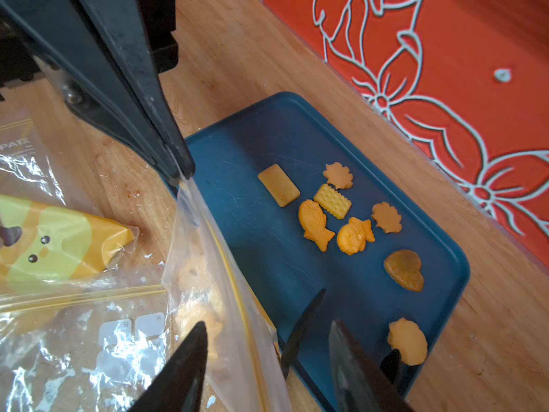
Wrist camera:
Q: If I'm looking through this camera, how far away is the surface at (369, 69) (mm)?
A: It's roughly 457 mm from the lens.
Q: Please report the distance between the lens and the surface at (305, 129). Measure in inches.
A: Maybe 15.3 in.
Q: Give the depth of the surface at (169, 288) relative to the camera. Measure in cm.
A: Around 25.0 cm.
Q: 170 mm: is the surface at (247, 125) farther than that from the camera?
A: Yep
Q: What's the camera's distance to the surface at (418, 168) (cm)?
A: 40.3 cm or so.
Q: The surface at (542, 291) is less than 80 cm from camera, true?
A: Yep
